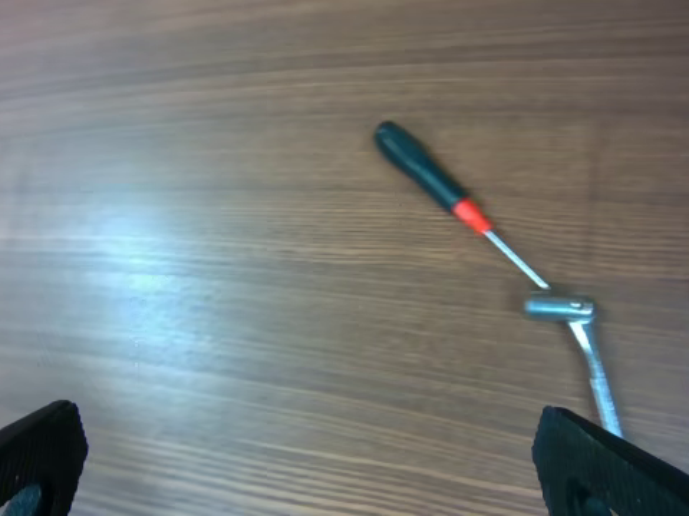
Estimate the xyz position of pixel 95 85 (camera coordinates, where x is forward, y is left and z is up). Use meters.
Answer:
(0.396, 0.222, 0.155)

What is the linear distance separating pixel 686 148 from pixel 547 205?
84 mm

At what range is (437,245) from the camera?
0.983ft

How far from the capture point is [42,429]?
0.252 ft

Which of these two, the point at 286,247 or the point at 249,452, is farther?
the point at 286,247

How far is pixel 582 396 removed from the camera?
0.860 feet

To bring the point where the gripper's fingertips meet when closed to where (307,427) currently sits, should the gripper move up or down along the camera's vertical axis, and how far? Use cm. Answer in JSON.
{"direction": "down", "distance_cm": 6.9}

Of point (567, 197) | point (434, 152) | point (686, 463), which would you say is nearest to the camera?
point (686, 463)

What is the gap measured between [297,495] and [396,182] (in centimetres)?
20.6

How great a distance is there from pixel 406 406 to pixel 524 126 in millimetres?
193

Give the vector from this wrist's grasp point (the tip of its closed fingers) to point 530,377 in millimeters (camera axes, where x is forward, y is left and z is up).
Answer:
(175, -111, -33)

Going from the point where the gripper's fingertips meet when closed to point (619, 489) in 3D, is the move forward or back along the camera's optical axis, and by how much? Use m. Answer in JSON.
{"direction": "back", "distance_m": 0.021}

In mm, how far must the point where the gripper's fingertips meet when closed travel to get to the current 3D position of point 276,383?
208

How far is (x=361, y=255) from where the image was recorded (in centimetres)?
30.7

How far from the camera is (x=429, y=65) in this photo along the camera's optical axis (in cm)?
33.6

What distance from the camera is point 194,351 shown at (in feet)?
1.019

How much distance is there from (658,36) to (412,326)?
0.798ft

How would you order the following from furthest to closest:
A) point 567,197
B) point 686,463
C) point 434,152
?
point 434,152 > point 567,197 > point 686,463

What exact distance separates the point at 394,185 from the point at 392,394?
13.5 cm

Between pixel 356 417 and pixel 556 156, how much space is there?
204 millimetres

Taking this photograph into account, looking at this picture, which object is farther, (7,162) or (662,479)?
(7,162)

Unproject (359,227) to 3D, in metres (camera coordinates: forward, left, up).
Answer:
(0.313, -0.009, 0.021)

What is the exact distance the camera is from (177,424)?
0.299m

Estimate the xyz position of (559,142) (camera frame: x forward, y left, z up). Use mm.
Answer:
(303, -135, 73)

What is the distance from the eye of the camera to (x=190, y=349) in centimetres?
31.2

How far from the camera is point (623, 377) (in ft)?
0.856
